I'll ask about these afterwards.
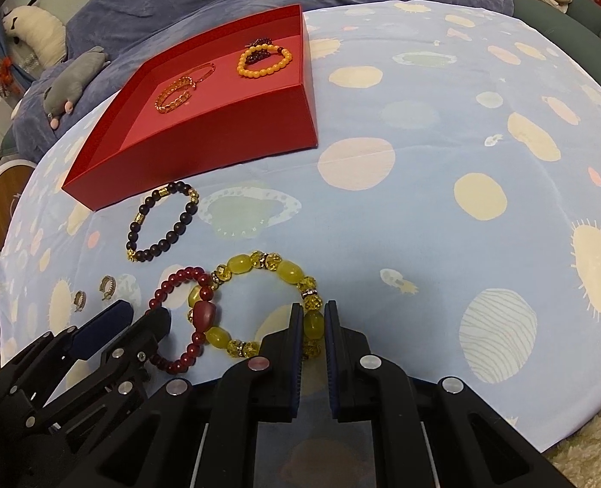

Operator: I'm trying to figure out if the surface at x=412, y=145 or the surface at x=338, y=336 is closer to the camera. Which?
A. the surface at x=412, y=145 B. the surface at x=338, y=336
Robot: B.
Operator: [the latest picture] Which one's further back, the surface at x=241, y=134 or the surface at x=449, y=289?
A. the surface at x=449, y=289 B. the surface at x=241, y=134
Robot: B.
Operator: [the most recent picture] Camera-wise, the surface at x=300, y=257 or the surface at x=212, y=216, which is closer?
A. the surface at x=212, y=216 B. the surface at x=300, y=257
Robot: B.
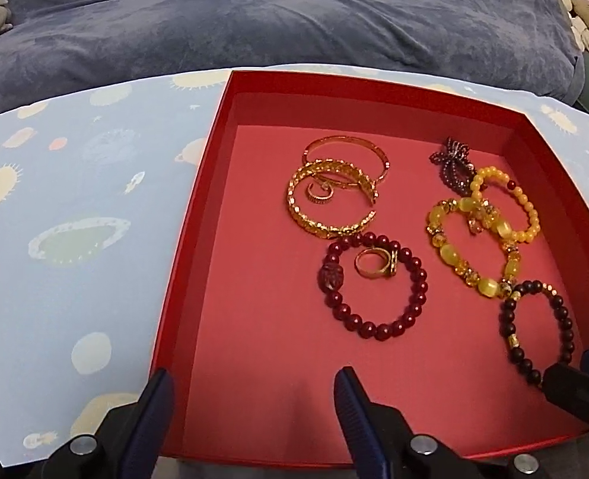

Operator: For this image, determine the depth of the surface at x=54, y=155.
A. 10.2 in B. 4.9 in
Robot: A.
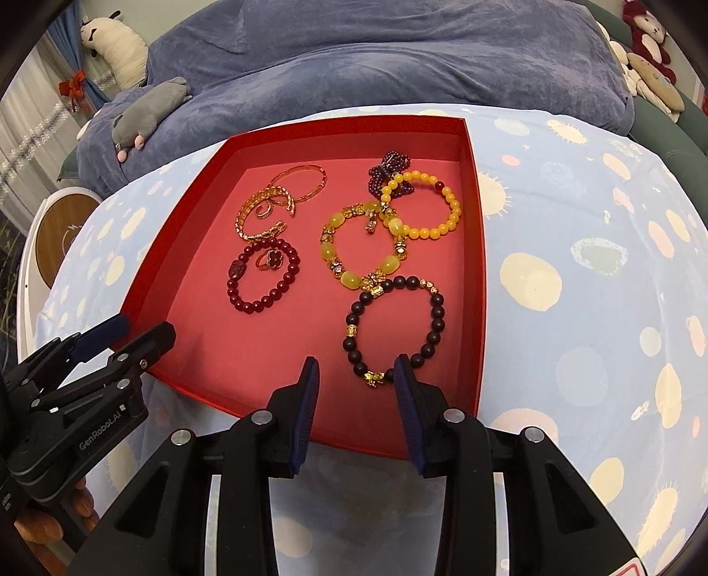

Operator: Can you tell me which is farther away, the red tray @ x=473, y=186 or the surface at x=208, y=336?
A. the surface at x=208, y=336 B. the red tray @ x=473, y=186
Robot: A.
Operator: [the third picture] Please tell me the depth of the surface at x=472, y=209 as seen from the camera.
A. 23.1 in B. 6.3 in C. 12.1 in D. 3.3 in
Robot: B.
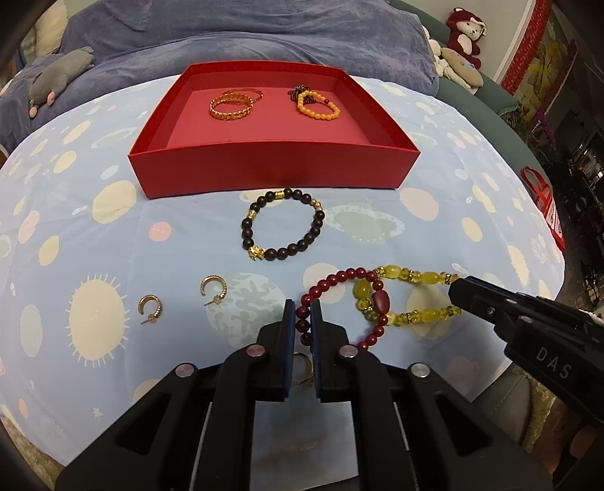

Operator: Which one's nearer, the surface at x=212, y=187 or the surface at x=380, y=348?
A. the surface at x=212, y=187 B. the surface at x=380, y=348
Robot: B.
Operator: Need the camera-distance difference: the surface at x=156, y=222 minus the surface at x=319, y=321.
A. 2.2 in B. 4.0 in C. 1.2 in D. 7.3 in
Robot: A.
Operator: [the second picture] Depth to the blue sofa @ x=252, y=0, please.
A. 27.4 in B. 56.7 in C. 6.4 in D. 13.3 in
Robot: A.
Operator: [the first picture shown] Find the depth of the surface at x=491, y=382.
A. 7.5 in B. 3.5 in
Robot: B.
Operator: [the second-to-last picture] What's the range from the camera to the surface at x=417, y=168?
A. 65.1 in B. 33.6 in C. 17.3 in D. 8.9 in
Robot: D.
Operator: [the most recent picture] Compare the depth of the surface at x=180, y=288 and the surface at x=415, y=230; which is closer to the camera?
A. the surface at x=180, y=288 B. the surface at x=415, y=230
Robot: A.
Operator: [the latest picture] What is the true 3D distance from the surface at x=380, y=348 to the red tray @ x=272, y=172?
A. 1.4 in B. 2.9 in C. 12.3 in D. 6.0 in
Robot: D.
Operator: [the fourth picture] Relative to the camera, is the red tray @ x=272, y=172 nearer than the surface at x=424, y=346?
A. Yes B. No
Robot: B.
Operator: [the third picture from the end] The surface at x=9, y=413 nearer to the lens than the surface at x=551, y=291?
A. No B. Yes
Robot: B.
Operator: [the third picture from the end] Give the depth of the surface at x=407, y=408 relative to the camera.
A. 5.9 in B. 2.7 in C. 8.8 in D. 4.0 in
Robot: A.
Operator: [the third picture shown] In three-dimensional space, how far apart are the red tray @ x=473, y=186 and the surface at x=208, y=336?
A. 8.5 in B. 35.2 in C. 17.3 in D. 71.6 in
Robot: A.
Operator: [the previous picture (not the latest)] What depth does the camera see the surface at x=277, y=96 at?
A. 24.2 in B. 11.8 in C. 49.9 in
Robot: A.
